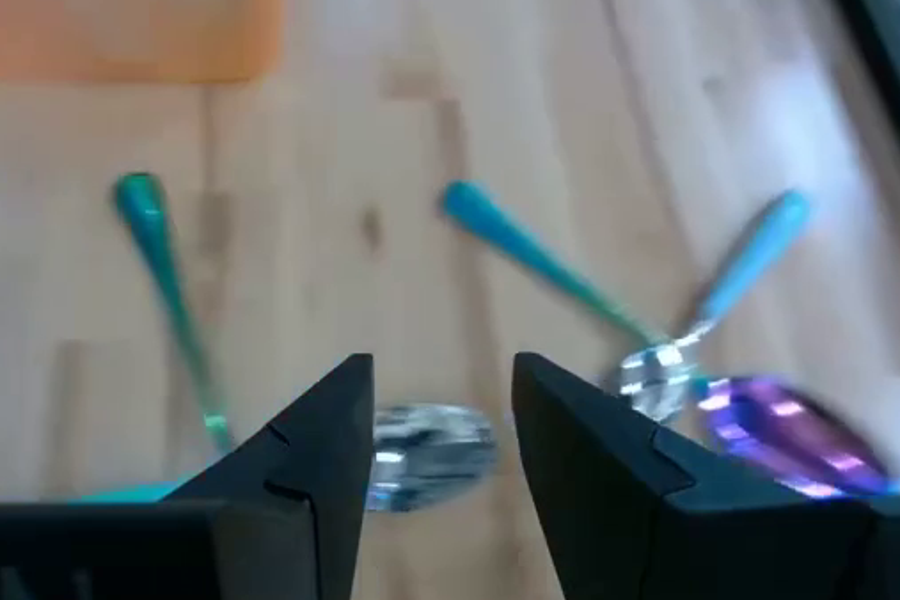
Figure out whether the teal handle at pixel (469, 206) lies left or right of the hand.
Going by the photo, right.
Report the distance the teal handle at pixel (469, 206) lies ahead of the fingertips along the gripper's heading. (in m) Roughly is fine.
Close to 0.16 metres.
